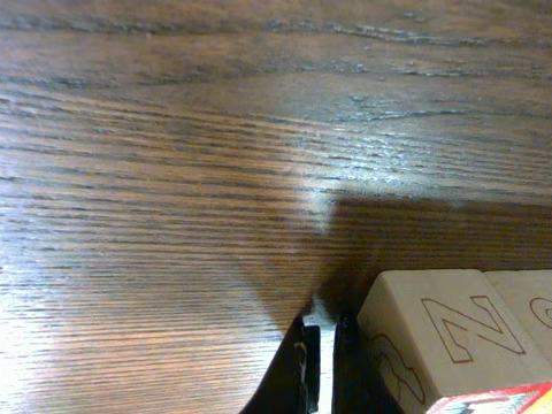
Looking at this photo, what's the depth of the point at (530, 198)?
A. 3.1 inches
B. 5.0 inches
A

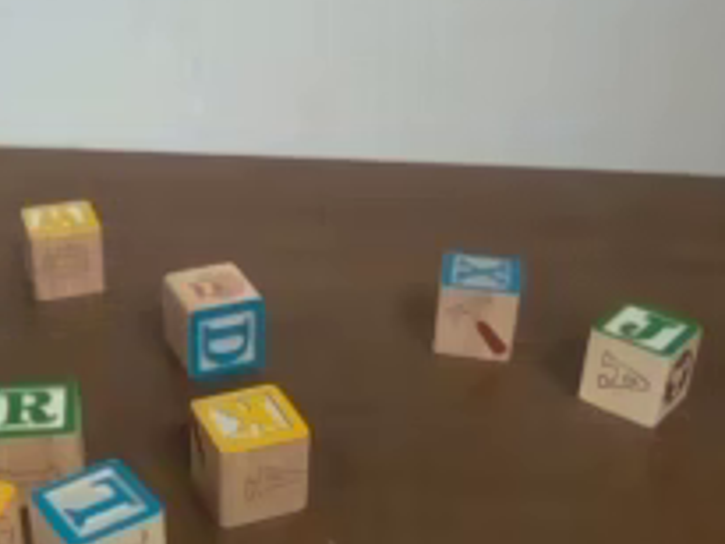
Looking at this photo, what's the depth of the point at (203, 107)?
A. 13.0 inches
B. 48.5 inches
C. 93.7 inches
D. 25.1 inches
D

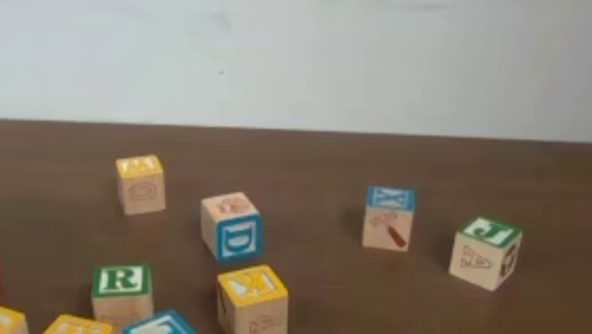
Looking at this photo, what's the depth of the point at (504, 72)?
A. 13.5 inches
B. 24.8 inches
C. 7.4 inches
B

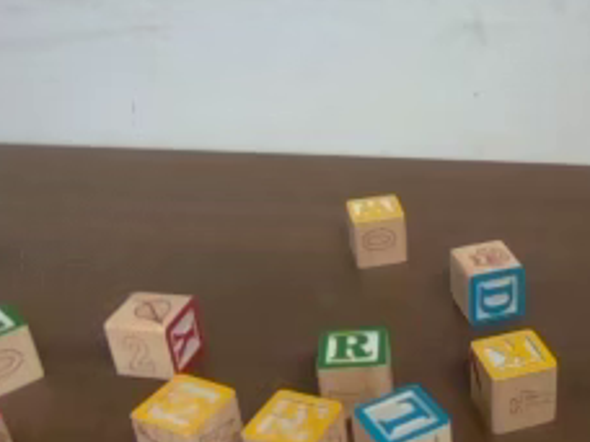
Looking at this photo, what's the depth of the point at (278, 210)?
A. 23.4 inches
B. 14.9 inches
A

